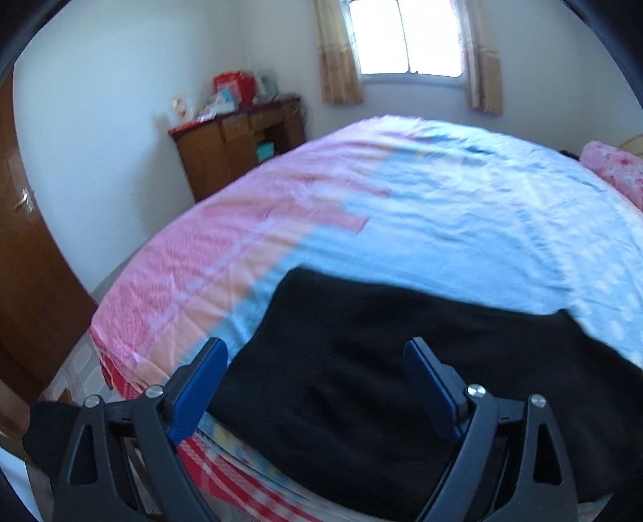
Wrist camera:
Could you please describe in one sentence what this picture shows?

A gripper is held over a bed with a colourful cover and a black cloth lying on it, in a bedroom with a wooden desk, a curtained window and a wooden door.

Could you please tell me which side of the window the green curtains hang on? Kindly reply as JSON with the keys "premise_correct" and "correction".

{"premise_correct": false, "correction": "The curtains are not green; they are beige or tan, and they hang on both sides of the window."}

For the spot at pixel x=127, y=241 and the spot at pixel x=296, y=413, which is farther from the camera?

spot at pixel x=127, y=241

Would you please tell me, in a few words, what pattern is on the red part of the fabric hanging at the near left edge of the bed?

Red and white stripes

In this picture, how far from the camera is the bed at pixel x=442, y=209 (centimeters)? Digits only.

30.0

